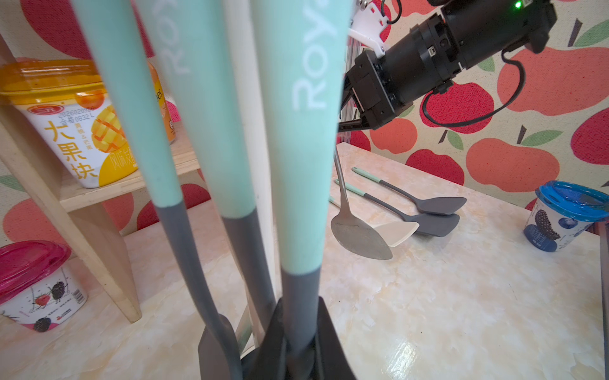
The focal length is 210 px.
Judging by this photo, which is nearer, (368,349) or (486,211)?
(368,349)

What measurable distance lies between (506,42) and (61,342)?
0.598 metres

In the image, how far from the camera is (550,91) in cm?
48.0

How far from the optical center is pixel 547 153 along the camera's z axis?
0.518m

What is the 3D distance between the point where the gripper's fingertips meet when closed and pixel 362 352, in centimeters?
27.1

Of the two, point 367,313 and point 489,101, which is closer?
point 367,313

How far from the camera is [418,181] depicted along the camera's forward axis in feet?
2.080

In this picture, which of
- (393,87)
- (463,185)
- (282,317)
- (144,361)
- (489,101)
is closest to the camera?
(282,317)

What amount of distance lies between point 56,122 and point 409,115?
0.807 metres

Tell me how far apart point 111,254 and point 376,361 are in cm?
40.5

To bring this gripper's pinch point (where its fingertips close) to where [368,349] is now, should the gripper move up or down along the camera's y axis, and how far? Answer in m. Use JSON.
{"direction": "down", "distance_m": 0.162}

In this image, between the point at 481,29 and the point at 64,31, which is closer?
the point at 481,29

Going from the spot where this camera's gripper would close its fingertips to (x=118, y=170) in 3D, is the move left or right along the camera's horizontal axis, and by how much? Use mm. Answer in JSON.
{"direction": "left", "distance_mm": 210}

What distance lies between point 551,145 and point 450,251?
1.240 feet

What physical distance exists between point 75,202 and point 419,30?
364 millimetres

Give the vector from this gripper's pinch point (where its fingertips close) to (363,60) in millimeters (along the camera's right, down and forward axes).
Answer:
(56, -153, 91)

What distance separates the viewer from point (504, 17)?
5.57 inches

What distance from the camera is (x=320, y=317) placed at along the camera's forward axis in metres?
0.079

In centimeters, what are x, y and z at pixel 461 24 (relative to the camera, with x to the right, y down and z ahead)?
(11.6, -11.0, 15.4)

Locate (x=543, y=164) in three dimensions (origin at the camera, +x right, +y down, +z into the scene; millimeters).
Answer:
(607, -51, 530)

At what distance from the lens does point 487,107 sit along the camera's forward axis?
0.566m

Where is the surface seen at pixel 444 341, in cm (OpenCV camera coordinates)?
(20.5, 20.8, 30.2)

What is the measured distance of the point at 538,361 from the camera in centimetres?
28.2

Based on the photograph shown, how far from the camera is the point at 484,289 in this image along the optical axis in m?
0.363

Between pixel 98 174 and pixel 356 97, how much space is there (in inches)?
11.24

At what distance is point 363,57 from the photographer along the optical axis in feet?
0.607

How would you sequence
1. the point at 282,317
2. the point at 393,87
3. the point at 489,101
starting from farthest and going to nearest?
the point at 489,101
the point at 393,87
the point at 282,317
